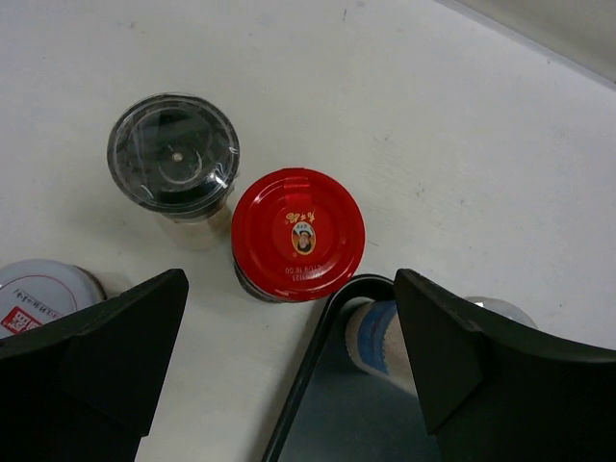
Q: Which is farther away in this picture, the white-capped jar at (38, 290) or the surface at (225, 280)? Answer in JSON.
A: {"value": "surface at (225, 280)"}
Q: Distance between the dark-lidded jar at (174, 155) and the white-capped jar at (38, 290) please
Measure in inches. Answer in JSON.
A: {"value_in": 4.0}
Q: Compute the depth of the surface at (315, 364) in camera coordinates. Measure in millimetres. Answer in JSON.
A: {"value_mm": 301}
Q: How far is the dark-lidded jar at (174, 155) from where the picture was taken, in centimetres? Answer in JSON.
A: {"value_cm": 18.0}
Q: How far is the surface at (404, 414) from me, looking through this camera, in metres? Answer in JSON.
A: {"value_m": 0.307}
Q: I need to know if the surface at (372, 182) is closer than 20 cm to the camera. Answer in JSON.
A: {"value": false}
